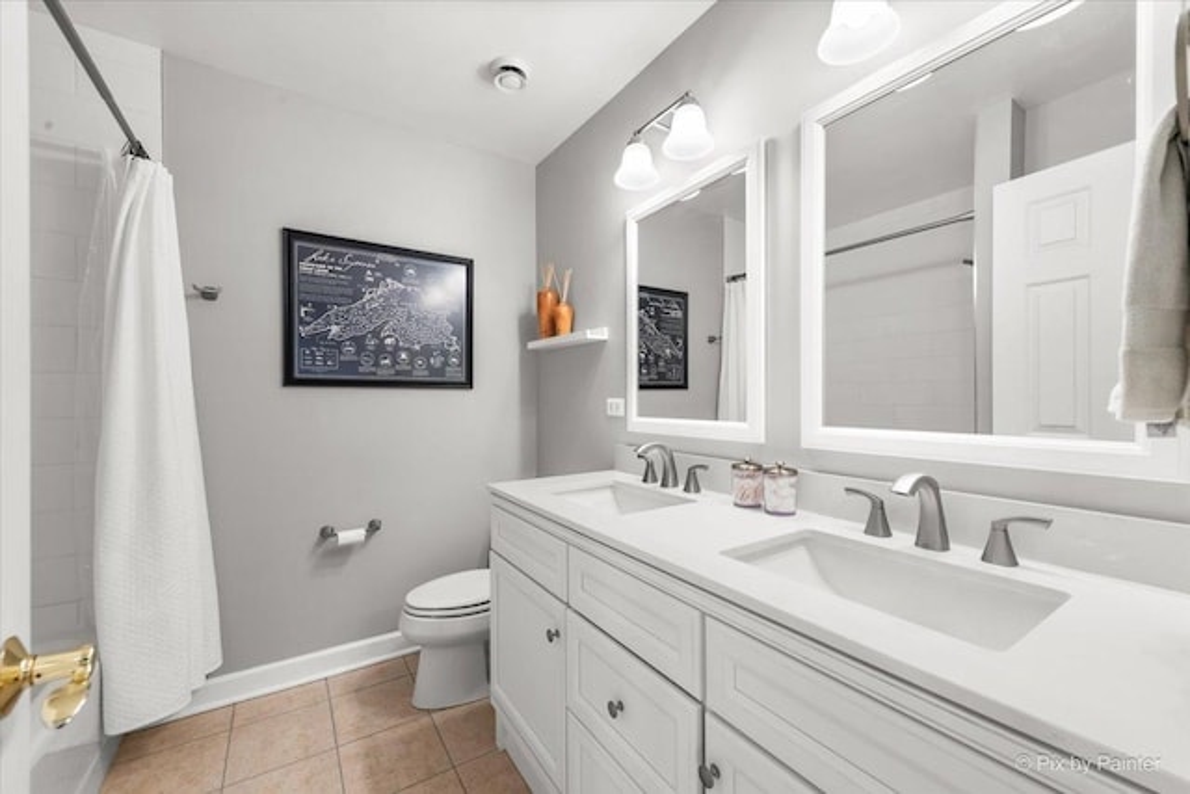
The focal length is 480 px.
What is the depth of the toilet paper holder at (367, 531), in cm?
199.6
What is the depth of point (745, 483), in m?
1.294
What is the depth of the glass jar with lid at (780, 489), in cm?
120.8
